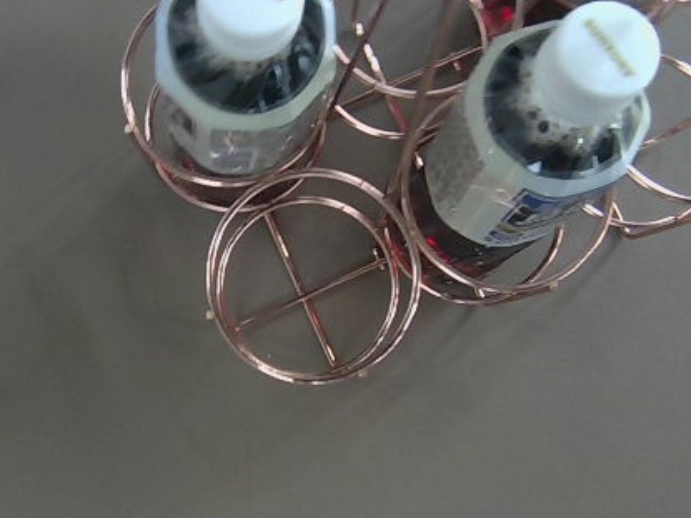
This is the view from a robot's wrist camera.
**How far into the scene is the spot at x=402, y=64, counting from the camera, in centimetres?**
44.8

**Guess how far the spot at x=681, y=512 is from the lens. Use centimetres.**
42.4

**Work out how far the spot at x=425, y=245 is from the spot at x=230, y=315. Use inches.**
5.5

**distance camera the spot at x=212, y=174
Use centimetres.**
32.0

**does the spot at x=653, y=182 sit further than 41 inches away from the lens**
no

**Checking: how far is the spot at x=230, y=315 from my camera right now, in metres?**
0.420

